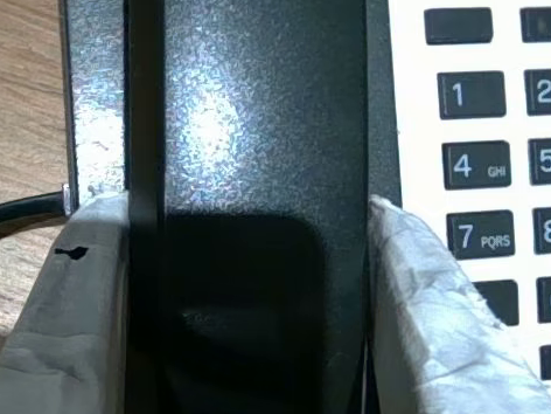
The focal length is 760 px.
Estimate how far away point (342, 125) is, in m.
0.093
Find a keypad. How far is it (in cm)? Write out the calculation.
Pixel: (476, 161)
Opposite edges: (444, 166), (509, 163)
Span in pixels = √((509 − 444)² + (166 − 163)²) = 65 px
Physical span ≈ 1.5 cm
Depth = focal length × physical span ÷ span in pixels = 760 × 1.5 ÷ 65 = 17.5 cm
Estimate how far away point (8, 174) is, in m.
0.197
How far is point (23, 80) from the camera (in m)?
0.198
